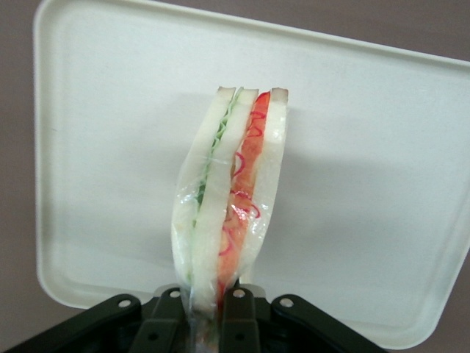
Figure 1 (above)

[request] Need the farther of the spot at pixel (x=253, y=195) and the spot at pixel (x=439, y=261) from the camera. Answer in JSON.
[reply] {"result": "spot at pixel (x=439, y=261)"}
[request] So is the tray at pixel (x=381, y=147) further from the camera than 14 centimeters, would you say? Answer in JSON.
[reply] {"result": true}
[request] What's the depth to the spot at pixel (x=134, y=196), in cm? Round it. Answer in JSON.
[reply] {"result_cm": 25}
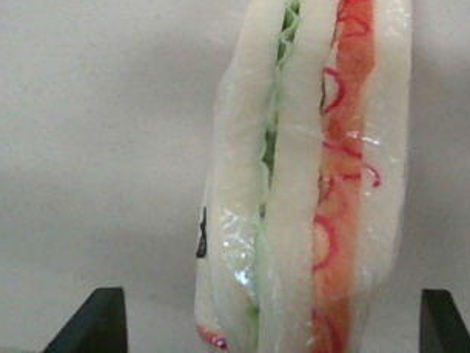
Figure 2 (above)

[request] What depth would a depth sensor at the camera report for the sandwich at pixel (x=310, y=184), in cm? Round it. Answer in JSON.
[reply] {"result_cm": 15}
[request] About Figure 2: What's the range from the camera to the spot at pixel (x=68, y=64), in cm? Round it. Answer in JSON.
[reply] {"result_cm": 22}
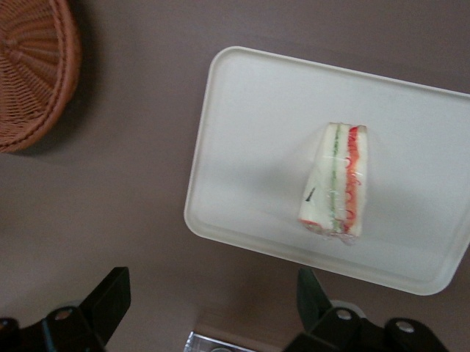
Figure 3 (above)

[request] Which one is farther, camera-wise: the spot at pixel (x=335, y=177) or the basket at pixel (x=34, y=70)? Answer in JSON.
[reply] {"result": "basket at pixel (x=34, y=70)"}
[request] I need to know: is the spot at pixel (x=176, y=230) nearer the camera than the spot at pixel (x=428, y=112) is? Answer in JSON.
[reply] {"result": false}
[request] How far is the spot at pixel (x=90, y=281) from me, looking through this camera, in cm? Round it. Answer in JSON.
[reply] {"result_cm": 49}
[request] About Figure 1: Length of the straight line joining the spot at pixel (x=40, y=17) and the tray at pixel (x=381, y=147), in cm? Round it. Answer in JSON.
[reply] {"result_cm": 28}
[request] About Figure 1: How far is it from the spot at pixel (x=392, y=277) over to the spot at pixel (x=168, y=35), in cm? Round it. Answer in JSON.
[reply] {"result_cm": 29}
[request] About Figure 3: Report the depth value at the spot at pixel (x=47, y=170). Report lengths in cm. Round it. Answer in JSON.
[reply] {"result_cm": 45}
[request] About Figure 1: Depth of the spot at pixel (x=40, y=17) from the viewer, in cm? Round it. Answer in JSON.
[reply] {"result_cm": 21}
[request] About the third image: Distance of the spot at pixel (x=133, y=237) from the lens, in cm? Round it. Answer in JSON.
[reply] {"result_cm": 45}
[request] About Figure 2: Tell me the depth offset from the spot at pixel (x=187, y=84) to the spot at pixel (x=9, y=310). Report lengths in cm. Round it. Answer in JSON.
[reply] {"result_cm": 4}
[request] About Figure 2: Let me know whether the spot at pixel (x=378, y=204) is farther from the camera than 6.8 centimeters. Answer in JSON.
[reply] {"result": true}
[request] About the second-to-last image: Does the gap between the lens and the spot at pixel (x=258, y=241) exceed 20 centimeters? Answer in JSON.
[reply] {"result": false}
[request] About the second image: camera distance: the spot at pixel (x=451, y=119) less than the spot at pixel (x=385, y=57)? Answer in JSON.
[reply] {"result": false}
